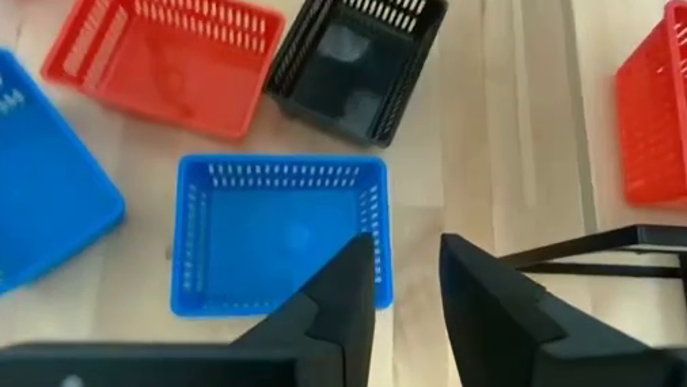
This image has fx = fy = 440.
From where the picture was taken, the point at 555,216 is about 0.424 metres away.
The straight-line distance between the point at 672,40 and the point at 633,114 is 0.047 metres.
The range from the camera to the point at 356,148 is 0.408 metres.
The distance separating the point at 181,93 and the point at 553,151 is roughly 0.365 metres.
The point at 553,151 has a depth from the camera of 0.442 metres.
